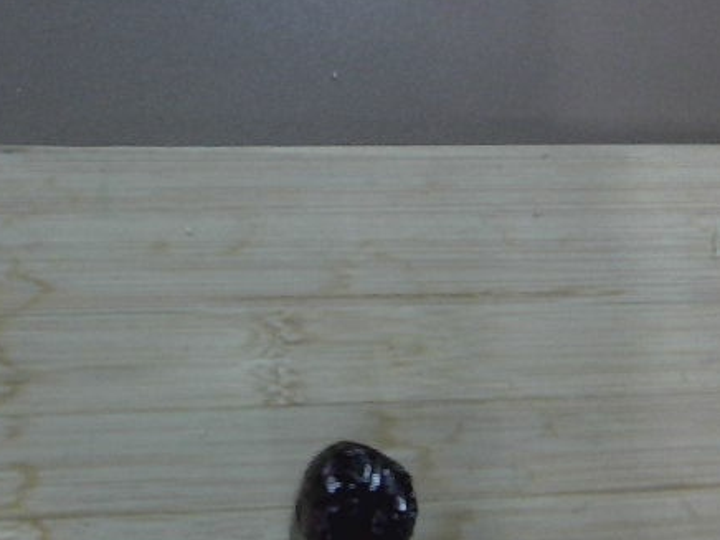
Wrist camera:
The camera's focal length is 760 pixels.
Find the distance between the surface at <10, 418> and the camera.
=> 170 millimetres
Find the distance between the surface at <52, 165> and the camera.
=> 178 millimetres
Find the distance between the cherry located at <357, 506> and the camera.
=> 166 millimetres
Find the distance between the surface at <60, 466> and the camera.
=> 171 millimetres
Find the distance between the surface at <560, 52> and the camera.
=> 224 millimetres
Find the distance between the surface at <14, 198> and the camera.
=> 176 millimetres
